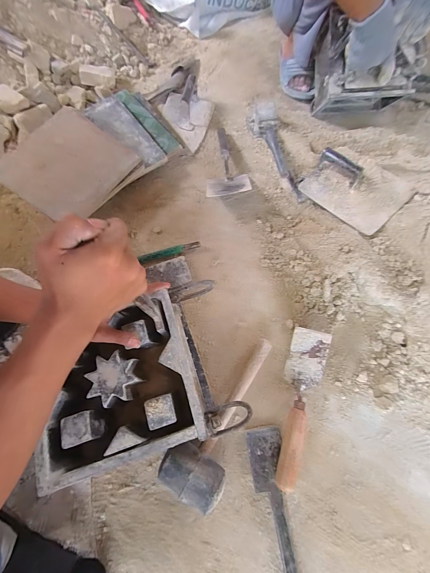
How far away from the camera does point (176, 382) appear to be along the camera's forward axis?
431 millimetres

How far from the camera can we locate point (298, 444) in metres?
0.42

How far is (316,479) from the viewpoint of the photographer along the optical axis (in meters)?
0.44

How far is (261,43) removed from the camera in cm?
89.5

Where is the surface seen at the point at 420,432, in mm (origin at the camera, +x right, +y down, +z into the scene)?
(382, 272, 473)

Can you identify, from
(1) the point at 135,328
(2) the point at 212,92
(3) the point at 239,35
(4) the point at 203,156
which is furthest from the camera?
(3) the point at 239,35

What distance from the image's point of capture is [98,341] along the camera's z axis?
376mm

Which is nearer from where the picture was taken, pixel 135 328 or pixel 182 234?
pixel 135 328

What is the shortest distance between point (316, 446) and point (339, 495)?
0.08m

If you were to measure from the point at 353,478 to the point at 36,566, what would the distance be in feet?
1.66

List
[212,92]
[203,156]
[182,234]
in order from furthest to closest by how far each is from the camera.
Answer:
[212,92] → [203,156] → [182,234]

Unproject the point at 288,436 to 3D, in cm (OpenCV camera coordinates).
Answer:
(12.4, 25.3, 42.9)

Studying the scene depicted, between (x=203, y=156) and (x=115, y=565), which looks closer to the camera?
(x=115, y=565)

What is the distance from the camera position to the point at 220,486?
38.1 cm

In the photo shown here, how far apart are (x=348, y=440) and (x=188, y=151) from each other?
774mm

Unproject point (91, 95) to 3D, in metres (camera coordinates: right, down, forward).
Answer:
(-0.366, -0.567, 0.754)

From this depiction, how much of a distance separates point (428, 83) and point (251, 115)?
64.8 centimetres

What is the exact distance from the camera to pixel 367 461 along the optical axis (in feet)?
1.47

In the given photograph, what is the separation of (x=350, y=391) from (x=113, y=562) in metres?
0.49

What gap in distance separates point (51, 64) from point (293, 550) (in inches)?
48.96

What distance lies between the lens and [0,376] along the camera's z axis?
22.1 centimetres

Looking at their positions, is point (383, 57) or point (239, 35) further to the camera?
point (239, 35)

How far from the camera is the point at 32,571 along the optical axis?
1.171 feet
